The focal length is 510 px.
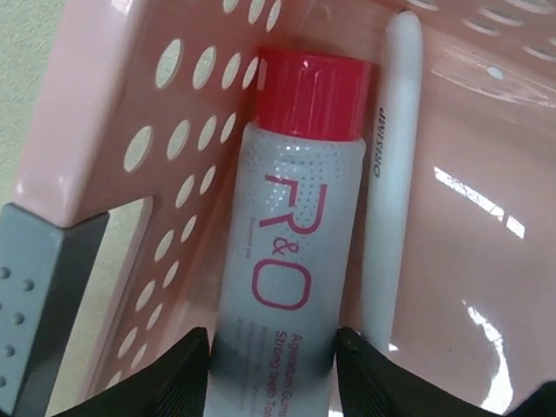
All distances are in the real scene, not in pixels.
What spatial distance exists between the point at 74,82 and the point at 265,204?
0.200 ft

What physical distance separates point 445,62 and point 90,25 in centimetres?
9.8

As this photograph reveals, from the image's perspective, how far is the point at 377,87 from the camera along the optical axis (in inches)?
5.35

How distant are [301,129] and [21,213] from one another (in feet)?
0.207

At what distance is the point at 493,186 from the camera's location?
0.141m

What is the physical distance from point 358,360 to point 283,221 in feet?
0.117

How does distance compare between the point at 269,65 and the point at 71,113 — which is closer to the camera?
the point at 71,113

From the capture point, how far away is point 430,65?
134 millimetres

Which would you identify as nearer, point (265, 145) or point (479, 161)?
point (265, 145)

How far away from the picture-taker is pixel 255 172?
121 mm

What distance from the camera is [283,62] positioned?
0.114 metres

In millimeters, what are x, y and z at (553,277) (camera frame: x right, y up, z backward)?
(79, -20, -145)

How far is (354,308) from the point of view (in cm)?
15.5

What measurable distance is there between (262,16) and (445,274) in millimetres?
90

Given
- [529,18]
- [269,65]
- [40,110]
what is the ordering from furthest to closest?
[269,65] > [529,18] > [40,110]

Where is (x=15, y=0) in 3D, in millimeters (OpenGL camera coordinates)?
(-78, 62, -150)

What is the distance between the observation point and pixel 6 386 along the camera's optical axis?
8.2 centimetres

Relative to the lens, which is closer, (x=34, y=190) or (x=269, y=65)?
(x=34, y=190)

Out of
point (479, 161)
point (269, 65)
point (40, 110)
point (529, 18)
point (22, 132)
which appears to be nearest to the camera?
point (40, 110)

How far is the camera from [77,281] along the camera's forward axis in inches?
3.33

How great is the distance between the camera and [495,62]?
0.131 meters

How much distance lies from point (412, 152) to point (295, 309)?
0.171 feet

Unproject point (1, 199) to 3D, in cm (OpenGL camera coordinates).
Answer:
(-9.2, 0.3, -16.8)
